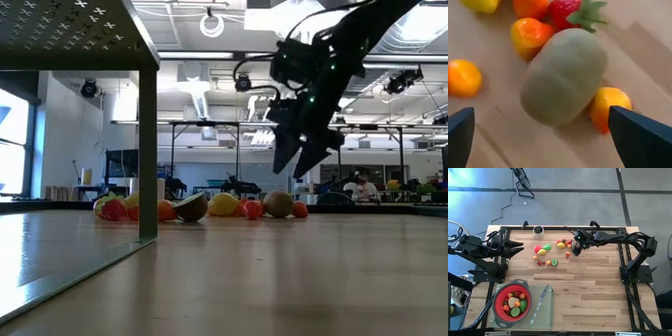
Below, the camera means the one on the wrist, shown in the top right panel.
between the brown kiwi seen at (x=564, y=75) and the point at (x=558, y=144) which is further from camera

the point at (x=558, y=144)

What's the distance from my viewpoint to the strawberry seen at (x=573, y=10)?

16.8 cm

In this photo, does the point at (x=654, y=115) lie less than 30 cm from the point the shot was taken from? Reply YES or NO.

YES

between the point at (x=596, y=85) and the point at (x=489, y=104) which is further from camera

the point at (x=489, y=104)

